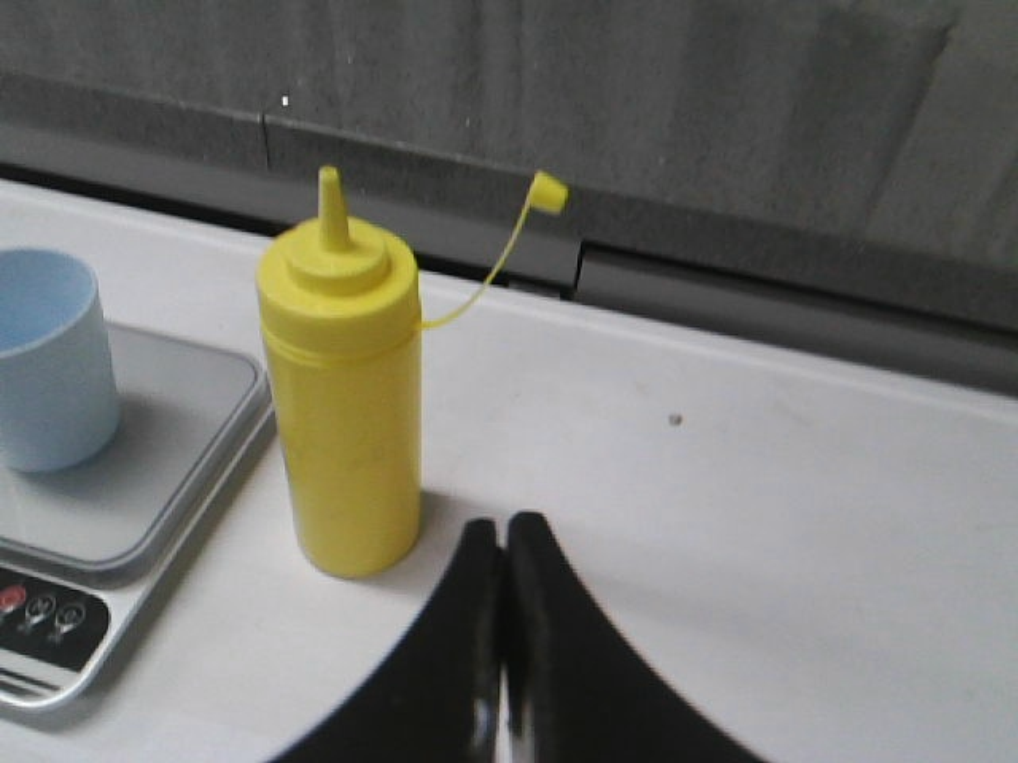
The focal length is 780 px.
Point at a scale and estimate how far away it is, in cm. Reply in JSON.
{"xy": [93, 531], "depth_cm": 35.5}
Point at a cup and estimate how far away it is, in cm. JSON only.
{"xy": [58, 390], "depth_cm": 34.0}
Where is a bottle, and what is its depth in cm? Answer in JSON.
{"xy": [338, 278], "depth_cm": 28.5}
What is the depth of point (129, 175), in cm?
59.9
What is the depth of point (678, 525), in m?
0.426
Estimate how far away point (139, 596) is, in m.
0.348
